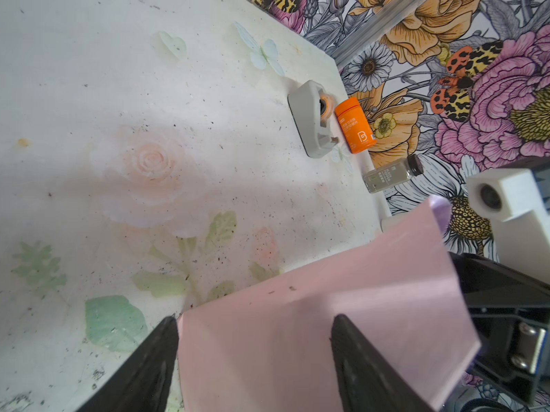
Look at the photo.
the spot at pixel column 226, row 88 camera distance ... 32cm
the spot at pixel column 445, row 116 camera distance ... 59cm
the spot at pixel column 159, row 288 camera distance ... 19cm
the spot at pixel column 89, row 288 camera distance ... 15cm
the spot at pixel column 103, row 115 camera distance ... 19cm
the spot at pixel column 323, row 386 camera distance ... 10cm
